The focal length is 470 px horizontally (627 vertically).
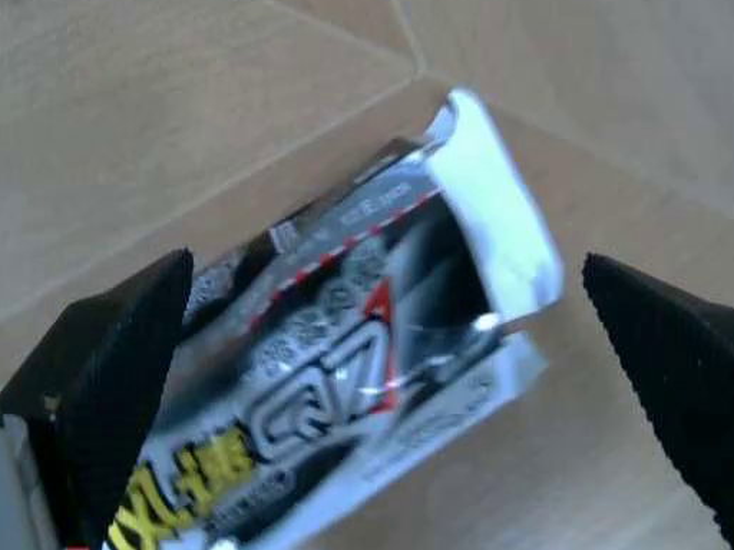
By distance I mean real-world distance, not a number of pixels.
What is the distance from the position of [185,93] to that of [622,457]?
0.673ft

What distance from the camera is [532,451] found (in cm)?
18.1

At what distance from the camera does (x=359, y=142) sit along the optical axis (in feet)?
0.626

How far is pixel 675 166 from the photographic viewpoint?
0.667 feet

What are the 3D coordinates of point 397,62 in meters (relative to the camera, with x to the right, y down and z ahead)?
(0.013, -0.069, 0.198)

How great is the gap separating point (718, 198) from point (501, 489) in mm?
133

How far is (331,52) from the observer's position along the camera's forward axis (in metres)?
0.195

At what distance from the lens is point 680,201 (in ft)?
0.660

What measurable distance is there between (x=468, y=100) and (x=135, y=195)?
135 millimetres

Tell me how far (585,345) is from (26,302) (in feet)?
0.717

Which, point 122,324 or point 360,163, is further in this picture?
point 360,163

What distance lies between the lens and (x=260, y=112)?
18.8cm

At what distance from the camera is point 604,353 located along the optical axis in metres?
0.189

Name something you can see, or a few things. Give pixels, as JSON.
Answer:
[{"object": "carton", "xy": [357, 355]}]

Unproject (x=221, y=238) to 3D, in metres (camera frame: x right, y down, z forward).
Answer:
(-0.058, -0.011, 0.180)

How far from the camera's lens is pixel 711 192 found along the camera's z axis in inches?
8.01

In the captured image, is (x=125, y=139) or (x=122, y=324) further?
(x=125, y=139)

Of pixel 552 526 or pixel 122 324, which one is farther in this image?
pixel 552 526
